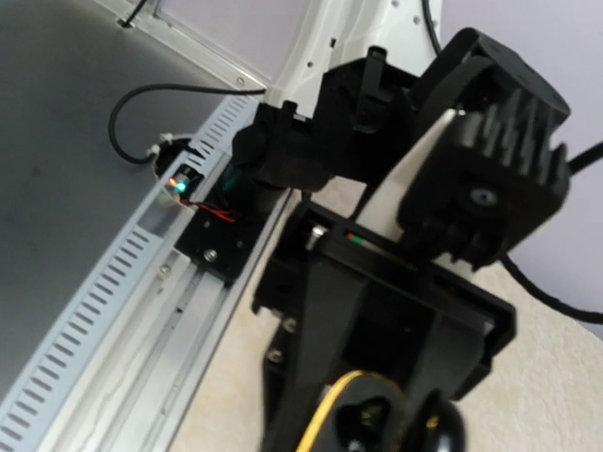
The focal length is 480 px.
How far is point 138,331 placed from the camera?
1.297ft

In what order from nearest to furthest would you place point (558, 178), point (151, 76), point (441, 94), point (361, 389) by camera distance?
point (558, 178), point (361, 389), point (441, 94), point (151, 76)

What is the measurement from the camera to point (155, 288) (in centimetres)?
42.3

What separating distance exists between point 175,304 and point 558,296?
68.6cm

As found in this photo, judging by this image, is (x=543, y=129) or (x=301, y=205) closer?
(x=543, y=129)

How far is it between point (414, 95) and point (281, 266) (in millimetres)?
131

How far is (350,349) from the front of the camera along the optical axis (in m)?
0.17

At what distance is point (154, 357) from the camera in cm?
39.1

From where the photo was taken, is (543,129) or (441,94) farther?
(441,94)

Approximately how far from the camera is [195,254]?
45.5 cm

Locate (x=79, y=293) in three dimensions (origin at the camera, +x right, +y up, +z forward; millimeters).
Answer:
(-185, -57, 386)

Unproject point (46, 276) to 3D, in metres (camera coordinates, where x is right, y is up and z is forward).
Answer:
(-0.212, -0.042, 0.379)

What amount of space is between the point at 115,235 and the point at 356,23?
0.927 ft

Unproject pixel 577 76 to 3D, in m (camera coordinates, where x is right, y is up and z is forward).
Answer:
(0.340, 0.182, 0.521)

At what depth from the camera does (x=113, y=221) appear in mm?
437

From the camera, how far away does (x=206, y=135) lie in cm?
55.5

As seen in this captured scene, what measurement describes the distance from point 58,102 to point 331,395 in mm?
469

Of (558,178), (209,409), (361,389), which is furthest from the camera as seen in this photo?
(209,409)

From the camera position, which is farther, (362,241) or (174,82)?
(174,82)

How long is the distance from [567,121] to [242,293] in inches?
18.16

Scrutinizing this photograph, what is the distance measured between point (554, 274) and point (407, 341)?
0.72 meters

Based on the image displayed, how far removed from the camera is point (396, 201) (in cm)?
17.3

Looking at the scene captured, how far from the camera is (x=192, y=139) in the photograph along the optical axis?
54.0cm
